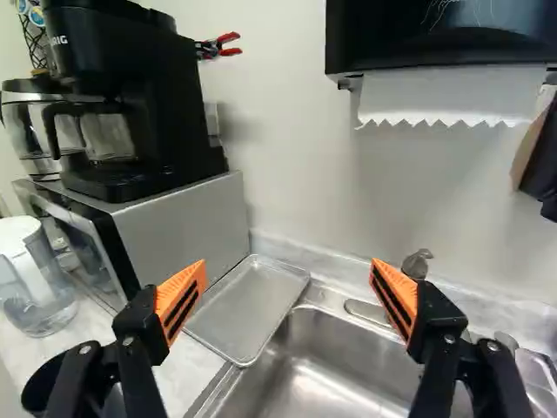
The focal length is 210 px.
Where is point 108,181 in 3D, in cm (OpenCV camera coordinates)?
(-33.2, -6.8, 38.5)

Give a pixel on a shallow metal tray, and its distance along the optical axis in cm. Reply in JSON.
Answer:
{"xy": [253, 305], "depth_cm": 57.1}

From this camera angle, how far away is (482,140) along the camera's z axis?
15.51 inches

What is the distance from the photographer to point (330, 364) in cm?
57.8

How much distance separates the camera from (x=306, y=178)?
59.8 cm

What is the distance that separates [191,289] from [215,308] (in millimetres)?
459

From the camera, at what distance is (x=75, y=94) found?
0.380 metres

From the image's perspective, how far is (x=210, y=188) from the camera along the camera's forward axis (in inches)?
20.45

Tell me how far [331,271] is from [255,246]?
283 mm

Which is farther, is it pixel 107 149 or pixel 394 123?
pixel 107 149

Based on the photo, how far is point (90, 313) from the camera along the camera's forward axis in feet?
1.793

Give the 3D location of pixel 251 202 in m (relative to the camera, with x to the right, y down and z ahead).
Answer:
(-0.120, -0.054, 0.729)

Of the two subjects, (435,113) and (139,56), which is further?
(139,56)

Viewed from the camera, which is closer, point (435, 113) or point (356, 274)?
point (435, 113)

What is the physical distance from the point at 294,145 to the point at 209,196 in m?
0.266

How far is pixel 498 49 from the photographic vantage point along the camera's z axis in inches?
7.84

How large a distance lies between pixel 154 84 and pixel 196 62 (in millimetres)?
123

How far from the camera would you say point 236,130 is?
0.642 metres

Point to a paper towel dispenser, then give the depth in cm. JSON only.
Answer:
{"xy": [435, 38], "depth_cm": 21.8}
